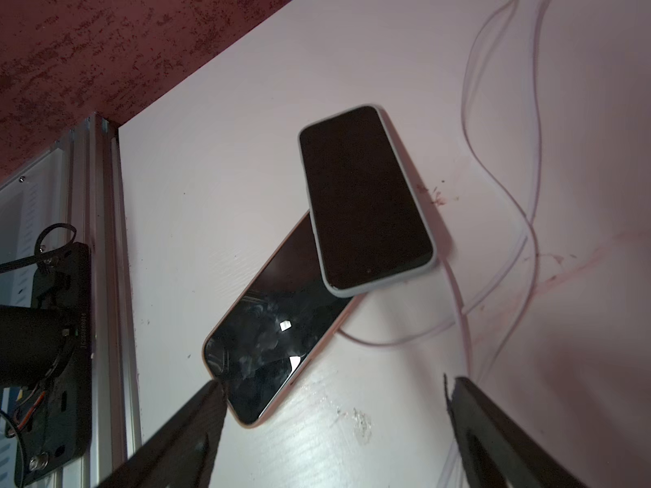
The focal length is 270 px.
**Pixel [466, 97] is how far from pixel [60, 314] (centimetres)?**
Straight line: 41.0 cm.

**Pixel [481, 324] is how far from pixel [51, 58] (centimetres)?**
Straight line: 54.4 cm.

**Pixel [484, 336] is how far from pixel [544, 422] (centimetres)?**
Straight line: 4.6 cm.

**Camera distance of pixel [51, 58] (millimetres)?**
Roughly 348 mm from the viewpoint.

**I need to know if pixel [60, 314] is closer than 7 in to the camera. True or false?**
False.

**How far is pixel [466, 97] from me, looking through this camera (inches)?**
Around 8.6 in.

